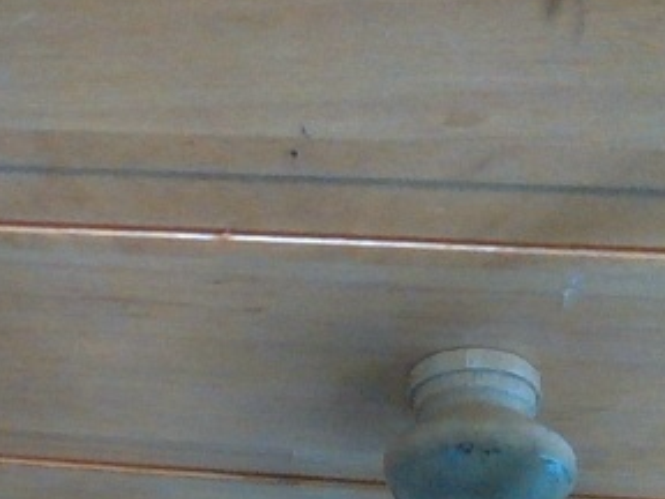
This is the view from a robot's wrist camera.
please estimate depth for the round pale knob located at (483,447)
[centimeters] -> 12.2 centimeters.
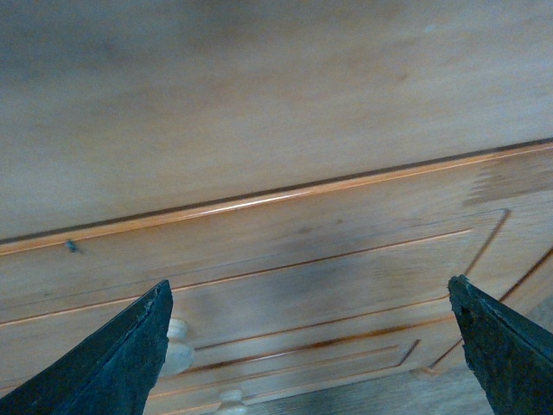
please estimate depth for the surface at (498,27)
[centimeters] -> 6.4 centimeters.
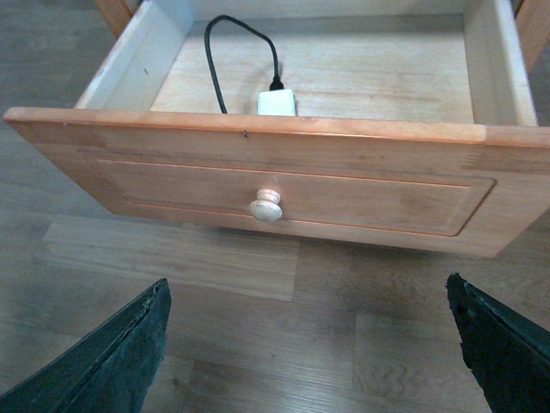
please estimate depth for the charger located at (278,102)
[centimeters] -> 33.8 centimeters.
